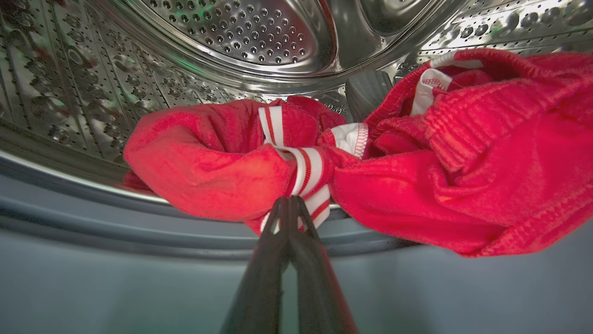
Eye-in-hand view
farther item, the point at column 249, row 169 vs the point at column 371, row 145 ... the point at column 371, row 145
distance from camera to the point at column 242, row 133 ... 105 millimetres
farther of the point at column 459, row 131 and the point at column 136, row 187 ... the point at column 136, row 187
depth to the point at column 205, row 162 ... 78 millimetres
